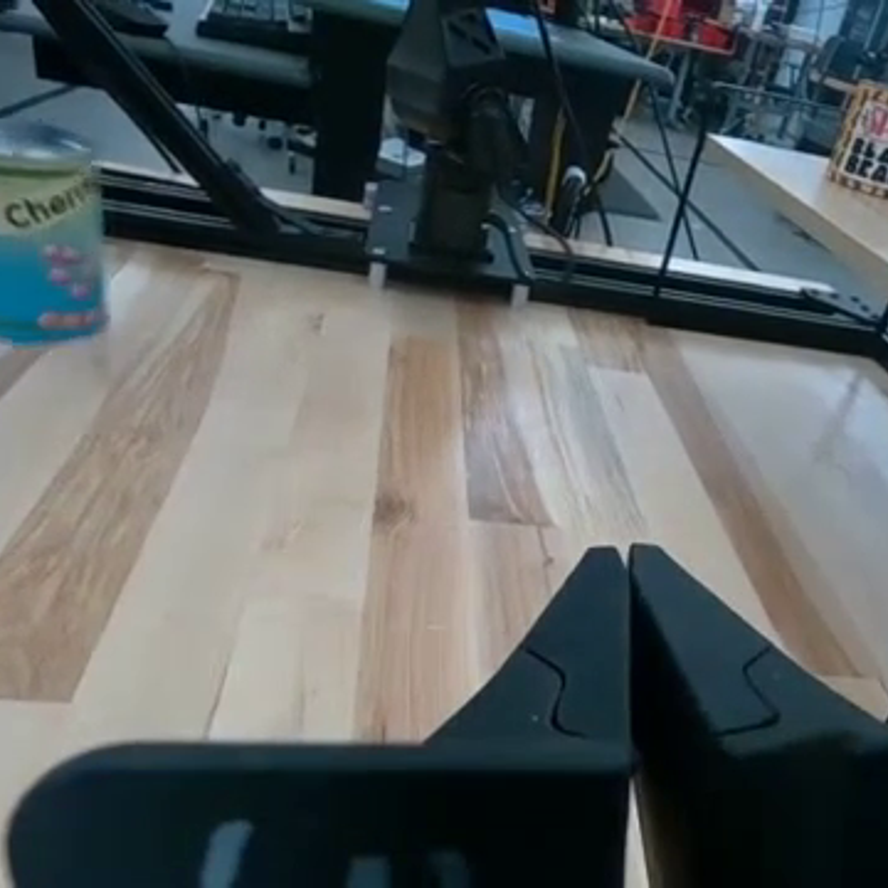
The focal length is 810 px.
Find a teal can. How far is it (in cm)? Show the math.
Location: (18, 164)
Edges: (9, 122), (50, 340)
Size in pixels = √((50 − 9)² + (340 − 122)²) = 222 px
True size ≈ 11.0 cm
Distance from the camera = focal length × true size ÷ size in pixels = 810 × 11.0 ÷ 222 = 40.1 cm
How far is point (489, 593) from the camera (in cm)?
33.1
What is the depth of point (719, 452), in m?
0.476
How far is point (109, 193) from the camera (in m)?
0.586
